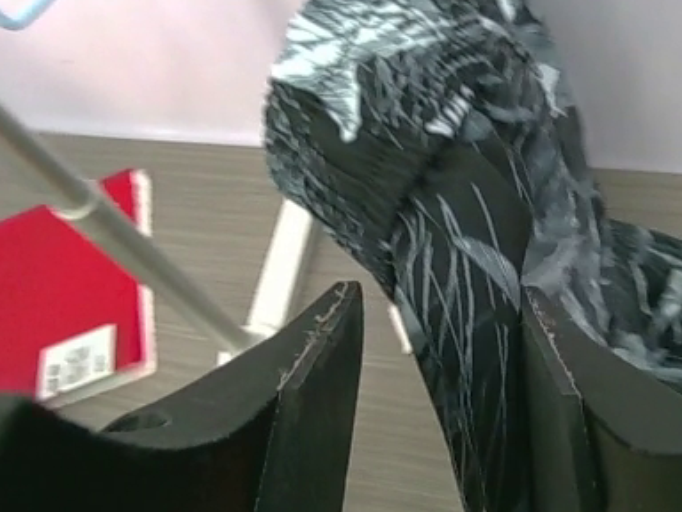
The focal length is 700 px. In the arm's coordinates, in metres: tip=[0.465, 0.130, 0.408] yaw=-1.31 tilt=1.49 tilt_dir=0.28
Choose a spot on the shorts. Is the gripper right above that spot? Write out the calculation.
Shorts: pixel (444, 185)
Where the gripper would land: (433, 301)
Error right in the picture ≈ 0.010 m
Error up in the picture ≈ 0.003 m
Picture right, in the arm's axes = (cos(yaw), sin(yaw)) = (cos(-1.31), sin(-1.31)) = (0.258, -0.966)
Picture up, in the arm's axes = (-sin(yaw), cos(yaw)) = (0.966, 0.258)
Move = error right × picture right + error up × picture up = 0.010 × (0.258, -0.966) + 0.003 × (0.966, 0.258) = (0.005, -0.009) m
New position = tip + move = (0.465, 0.130) + (0.005, -0.009) = (0.470, 0.121) m
Distance to move = √(0.005² + (-0.009)²) = 0.010 m
Lined up (within 0.02 m)? 0.010 < 0.02, so yes
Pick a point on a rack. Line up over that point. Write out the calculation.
Rack: pixel (55, 173)
Where the gripper would land: (433, 301)
Error right in the picture ≈ -0.225 m
Error up in the picture ≈ 0.149 m
Picture right, in the arm's axes = (cos(yaw), sin(yaw)) = (cos(-1.31), sin(-1.31)) = (0.258, -0.966)
Picture up, in the arm's axes = (-sin(yaw), cos(yaw)) = (0.966, 0.258)
Move = error right × picture right + error up × picture up = -0.225 × (0.258, -0.966) + 0.149 × (0.966, 0.258) = (0.086, 0.256) m
New position = tip + move = (0.465, 0.130) + (0.086, 0.256) = (0.551, 0.386) m
Distance to move = √(0.086² + 0.256²) = 0.270 m
Lined up already (within 0.02 m)? 0.270 ≥ 0.02, so no
